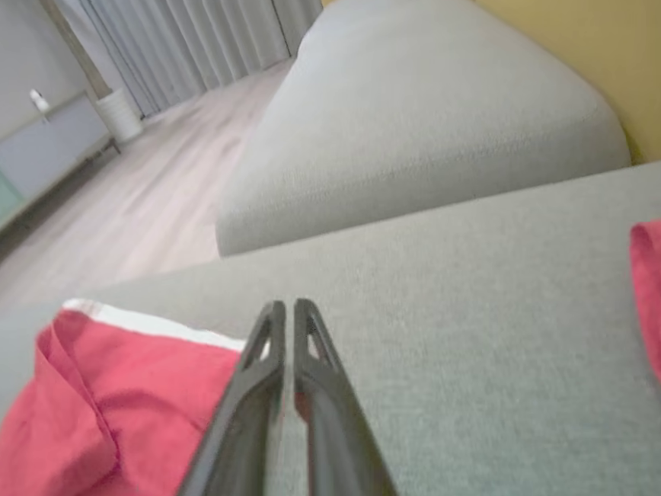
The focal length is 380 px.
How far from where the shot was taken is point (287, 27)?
10.885ft

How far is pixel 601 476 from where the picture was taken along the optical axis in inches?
5.75

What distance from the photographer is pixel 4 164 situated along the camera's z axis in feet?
6.24

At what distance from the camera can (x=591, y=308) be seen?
20.8cm

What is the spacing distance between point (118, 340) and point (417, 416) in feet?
0.62

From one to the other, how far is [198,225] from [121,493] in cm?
128.2

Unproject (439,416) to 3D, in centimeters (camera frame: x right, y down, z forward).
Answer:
(5.2, 8.1, 18.0)

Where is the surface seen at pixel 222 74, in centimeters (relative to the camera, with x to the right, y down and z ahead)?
(-101.2, -162.1, 355.1)

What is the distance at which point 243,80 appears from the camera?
340.2cm

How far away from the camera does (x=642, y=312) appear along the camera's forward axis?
0.18m

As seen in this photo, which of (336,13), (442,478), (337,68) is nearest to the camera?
(442,478)

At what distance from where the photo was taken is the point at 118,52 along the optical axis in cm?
344.6

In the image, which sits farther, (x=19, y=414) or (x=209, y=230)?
(x=209, y=230)

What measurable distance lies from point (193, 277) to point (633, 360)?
345 mm

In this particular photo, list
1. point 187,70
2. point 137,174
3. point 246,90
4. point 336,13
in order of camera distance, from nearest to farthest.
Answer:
1. point 336,13
2. point 137,174
3. point 246,90
4. point 187,70

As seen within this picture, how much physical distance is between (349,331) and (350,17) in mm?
1594

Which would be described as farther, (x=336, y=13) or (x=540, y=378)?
(x=336, y=13)

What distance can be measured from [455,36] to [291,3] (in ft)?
9.75

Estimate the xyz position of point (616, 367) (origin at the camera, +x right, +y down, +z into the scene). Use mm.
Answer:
(130, 55, 179)

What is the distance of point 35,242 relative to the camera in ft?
6.15

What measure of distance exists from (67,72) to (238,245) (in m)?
3.35

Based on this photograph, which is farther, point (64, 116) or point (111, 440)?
point (64, 116)

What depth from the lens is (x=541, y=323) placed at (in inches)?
8.22
